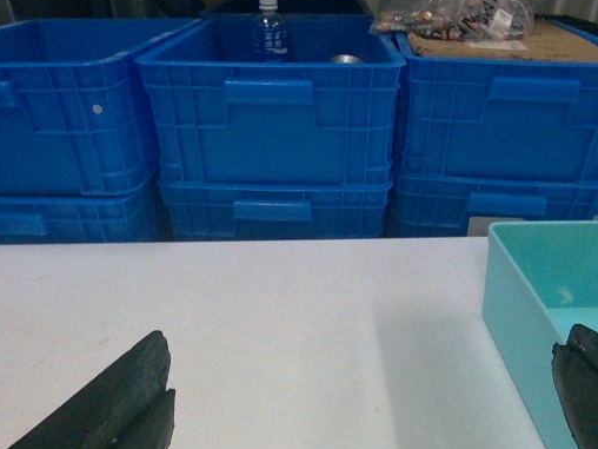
**What is the distance between point (366, 191) and the white table at (281, 348), measured point to point (cm)? Roughly is fine. Format: JSON**
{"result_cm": 26}

**Camera-to-point (592, 444) range (cm)? Roughly is fine. Format: JSON**
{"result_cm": 9}

**I'd like the distance from the camera to the white table at (281, 348). Use cm. Roughly is fine. Format: JSON**
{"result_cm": 44}

